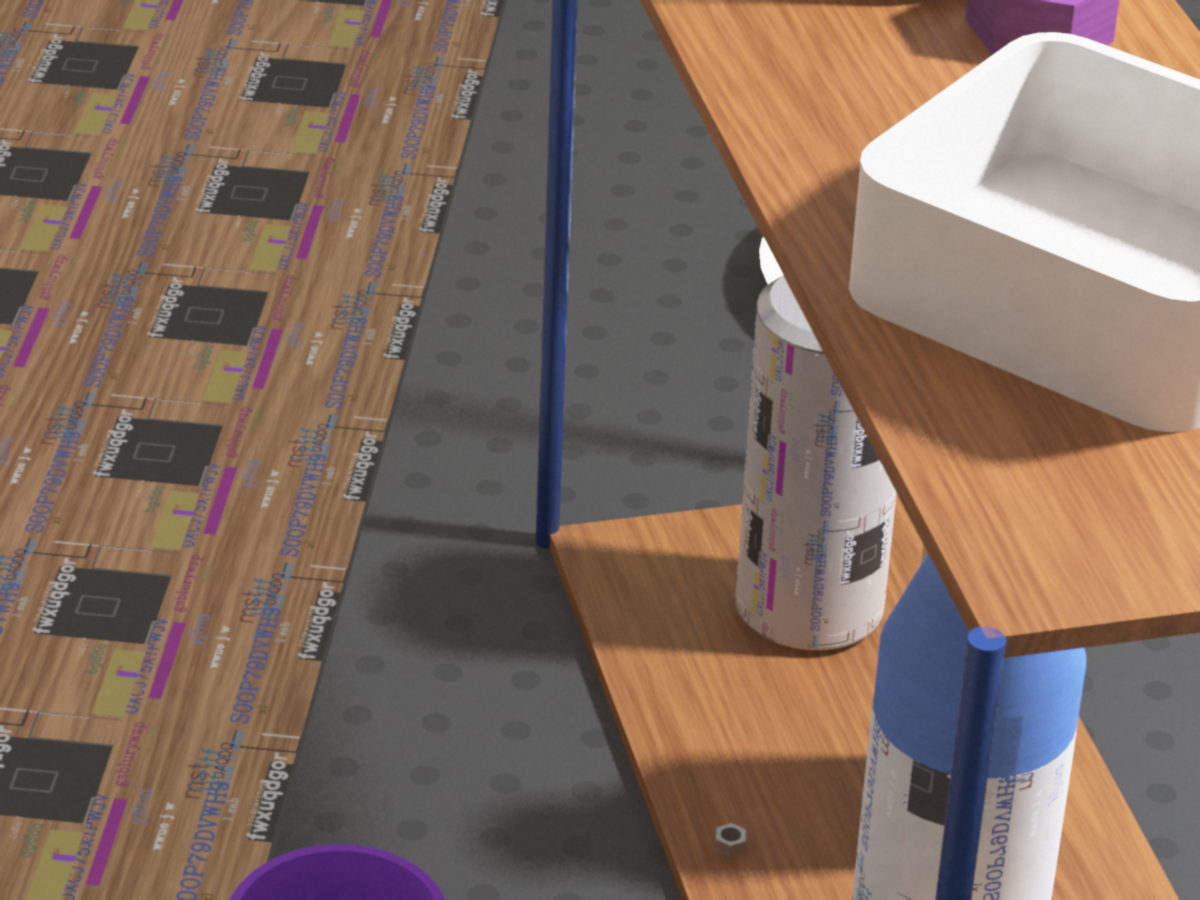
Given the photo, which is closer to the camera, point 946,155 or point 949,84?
point 946,155

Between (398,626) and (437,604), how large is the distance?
19mm

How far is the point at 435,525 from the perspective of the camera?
4.208ft

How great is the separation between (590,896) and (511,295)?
0.356 m

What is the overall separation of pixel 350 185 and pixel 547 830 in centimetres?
175.4

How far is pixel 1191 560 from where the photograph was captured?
0.815m

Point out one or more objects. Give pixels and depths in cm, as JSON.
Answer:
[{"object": "can", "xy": [808, 495], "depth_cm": 117.5}]

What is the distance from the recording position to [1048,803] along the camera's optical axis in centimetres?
101.0

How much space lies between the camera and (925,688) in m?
0.983

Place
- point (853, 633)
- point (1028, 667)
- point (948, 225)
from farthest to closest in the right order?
1. point (853, 633)
2. point (1028, 667)
3. point (948, 225)

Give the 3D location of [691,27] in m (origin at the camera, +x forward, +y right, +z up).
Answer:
(1.018, 0.027, 0.124)

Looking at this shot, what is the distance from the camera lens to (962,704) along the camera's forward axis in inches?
31.40

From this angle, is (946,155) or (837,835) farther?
(837,835)

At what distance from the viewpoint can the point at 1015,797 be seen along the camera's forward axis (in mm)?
999

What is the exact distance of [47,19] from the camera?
120.79 inches

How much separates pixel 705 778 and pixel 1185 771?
167 millimetres

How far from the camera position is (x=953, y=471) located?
2.759ft

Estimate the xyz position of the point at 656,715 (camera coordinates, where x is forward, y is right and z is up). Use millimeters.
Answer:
(1188, 19, -91)
